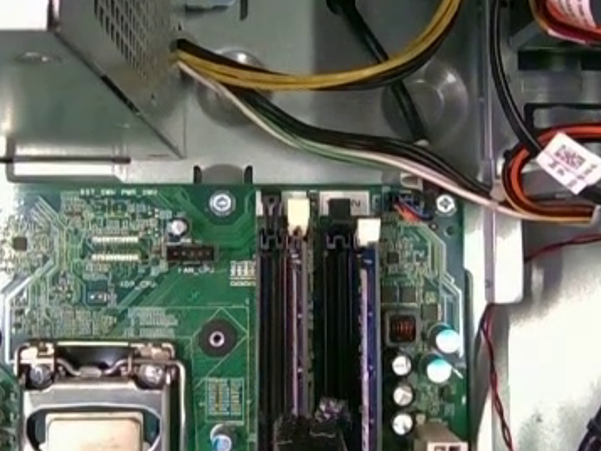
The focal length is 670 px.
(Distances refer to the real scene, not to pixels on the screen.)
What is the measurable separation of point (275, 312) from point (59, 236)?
0.07 m

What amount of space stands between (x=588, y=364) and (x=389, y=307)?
8.1 centimetres

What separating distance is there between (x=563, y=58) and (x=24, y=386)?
0.21m

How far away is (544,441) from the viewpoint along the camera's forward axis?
24.0cm

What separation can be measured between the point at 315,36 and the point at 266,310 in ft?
0.31

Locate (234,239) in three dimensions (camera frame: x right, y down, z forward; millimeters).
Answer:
(-22, 4, 217)

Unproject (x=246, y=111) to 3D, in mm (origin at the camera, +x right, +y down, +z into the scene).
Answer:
(-17, -36, 208)

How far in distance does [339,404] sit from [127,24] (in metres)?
0.13

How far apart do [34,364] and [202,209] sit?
0.07 metres

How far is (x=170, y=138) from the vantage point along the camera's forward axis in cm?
18.7

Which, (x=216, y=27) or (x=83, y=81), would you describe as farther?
(x=216, y=27)

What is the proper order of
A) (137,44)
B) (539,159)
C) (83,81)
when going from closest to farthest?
(83,81)
(137,44)
(539,159)

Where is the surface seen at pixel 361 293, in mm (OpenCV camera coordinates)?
(18, 20, 203)

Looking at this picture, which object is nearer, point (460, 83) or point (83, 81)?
point (83, 81)

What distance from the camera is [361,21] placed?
0.23 meters

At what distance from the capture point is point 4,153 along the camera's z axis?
20.5 cm

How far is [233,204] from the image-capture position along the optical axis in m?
0.22

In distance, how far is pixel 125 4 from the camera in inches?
4.65

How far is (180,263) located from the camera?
0.21 meters

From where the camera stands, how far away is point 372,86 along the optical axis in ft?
0.65

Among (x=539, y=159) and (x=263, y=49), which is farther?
(x=263, y=49)

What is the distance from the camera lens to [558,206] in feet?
0.67

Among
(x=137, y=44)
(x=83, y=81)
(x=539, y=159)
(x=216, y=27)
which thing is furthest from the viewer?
(x=216, y=27)
